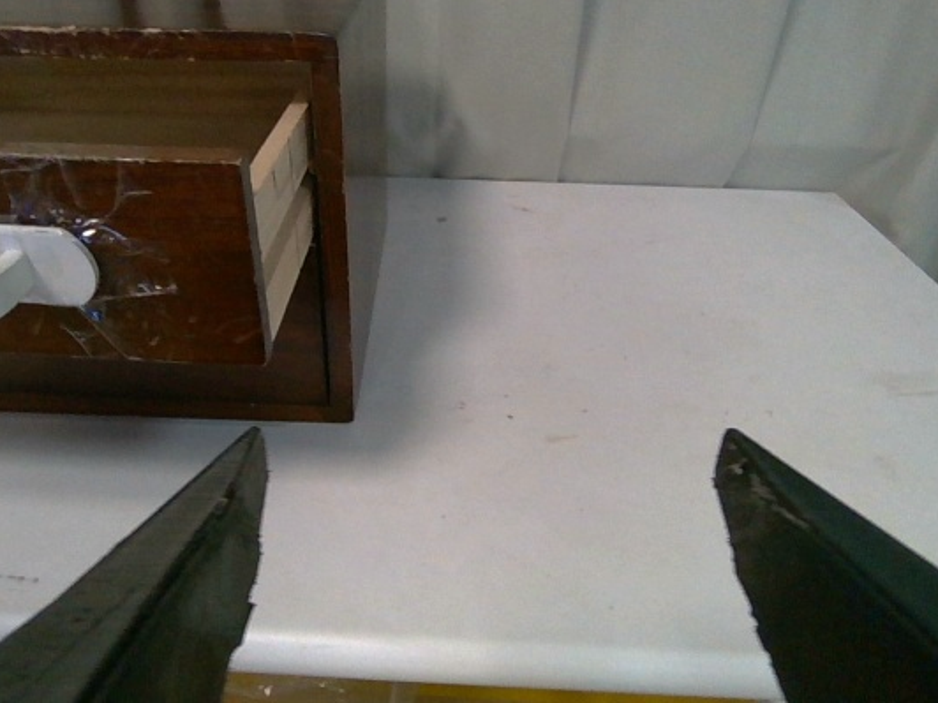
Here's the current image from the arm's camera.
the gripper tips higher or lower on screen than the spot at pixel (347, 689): higher
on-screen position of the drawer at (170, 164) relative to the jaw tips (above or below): above
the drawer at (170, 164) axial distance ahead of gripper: 0.124 metres
